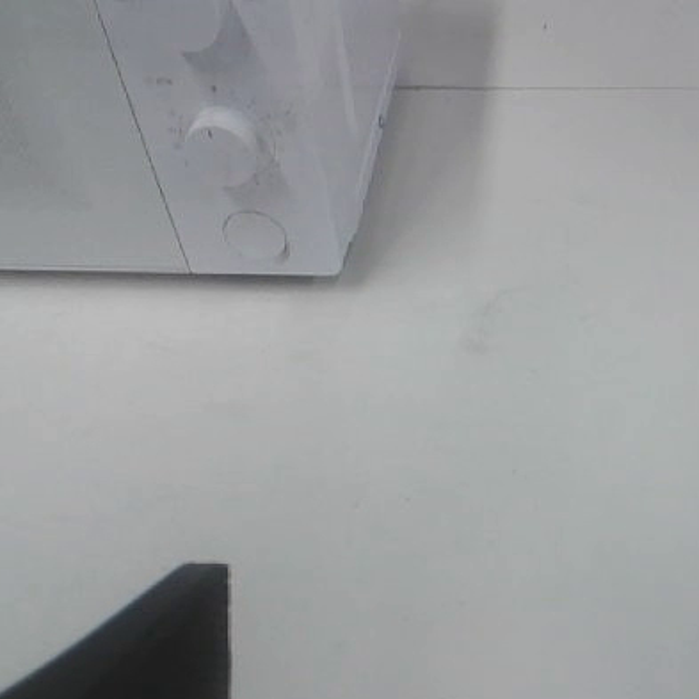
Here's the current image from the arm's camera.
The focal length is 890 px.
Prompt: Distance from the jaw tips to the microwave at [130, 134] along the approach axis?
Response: 0.387 metres in the pointing direction.

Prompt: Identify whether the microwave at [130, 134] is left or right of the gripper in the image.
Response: I'd say left.

